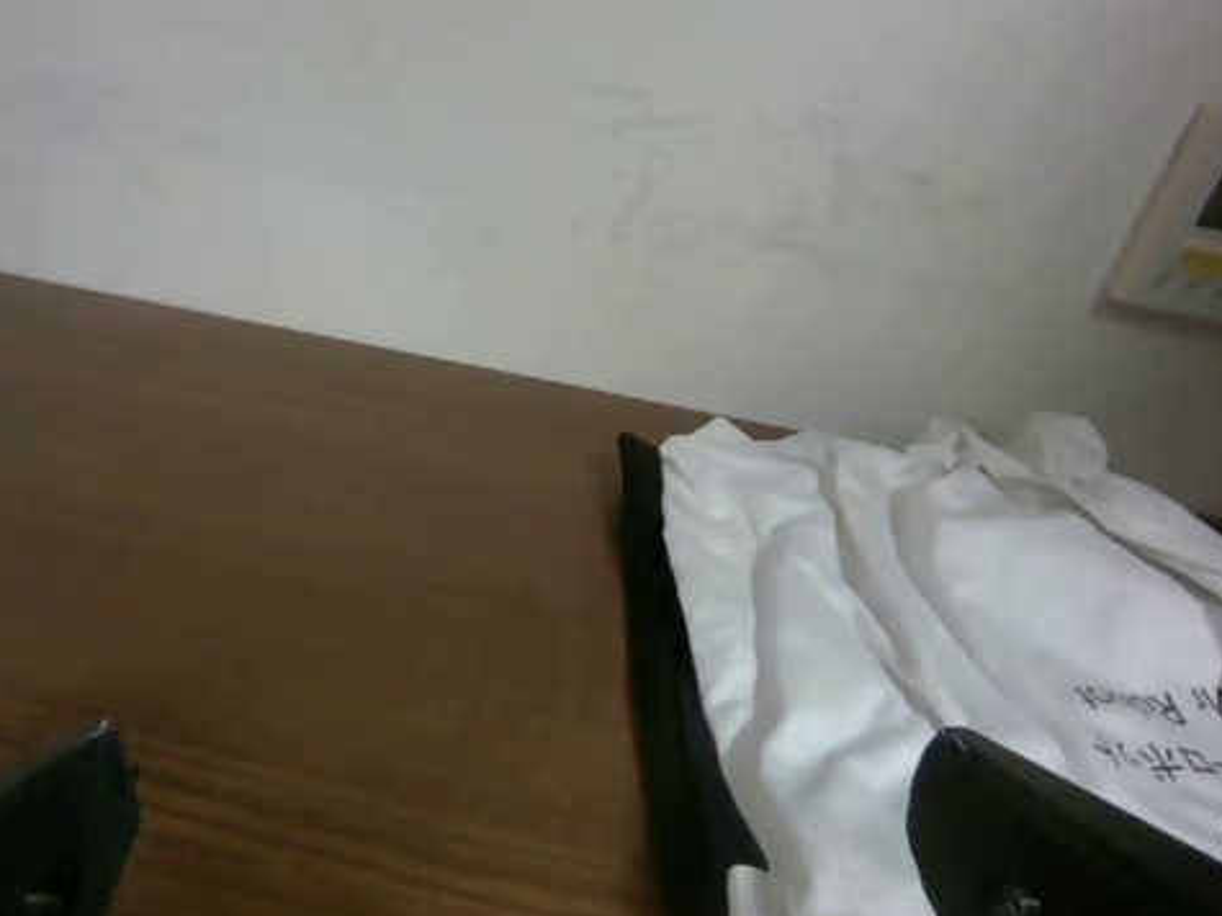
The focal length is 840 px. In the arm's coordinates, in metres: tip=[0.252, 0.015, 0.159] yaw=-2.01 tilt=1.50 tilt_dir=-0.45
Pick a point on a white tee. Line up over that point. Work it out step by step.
White tee: at (942, 618)
Spot straight below the gripper: below the image
Gap right in the image ~ 0.216 m
Gap up in the image ~ 0.235 m
Image right, in the arm's axes = (cos(yaw), sin(yaw)) = (cos(-2.01), sin(-2.01)) = (-0.425, -0.905)
Image up, in the arm's axes = (-sin(yaw), cos(yaw)) = (0.905, -0.425)
Move = gap right * image right + gap up * image up = 0.216 * (-0.425, -0.905) + 0.235 * (0.905, -0.425) = (0.121, -0.295) m
New position = tip + move = (0.252, 0.015) + (0.121, -0.295) = (0.373, -0.280) m
Distance to move = sqrt(0.121**2 + (-0.295)**2) = 0.319 m
Already lined up (within 0.02 m)? 0.319 >= 0.02, so no
